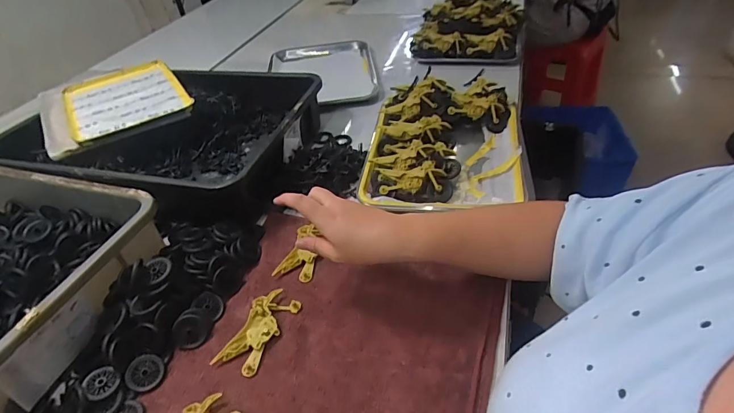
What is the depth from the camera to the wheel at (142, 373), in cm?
43.1
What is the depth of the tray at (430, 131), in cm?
68.9
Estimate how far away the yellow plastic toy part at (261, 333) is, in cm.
46.1
